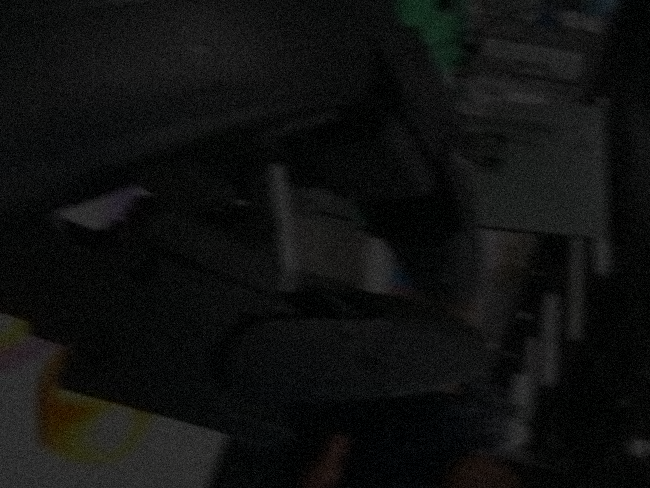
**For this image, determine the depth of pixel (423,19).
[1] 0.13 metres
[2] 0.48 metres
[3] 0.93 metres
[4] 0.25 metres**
3

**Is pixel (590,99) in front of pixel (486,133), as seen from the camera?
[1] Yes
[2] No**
2

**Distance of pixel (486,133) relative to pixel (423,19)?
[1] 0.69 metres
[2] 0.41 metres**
1

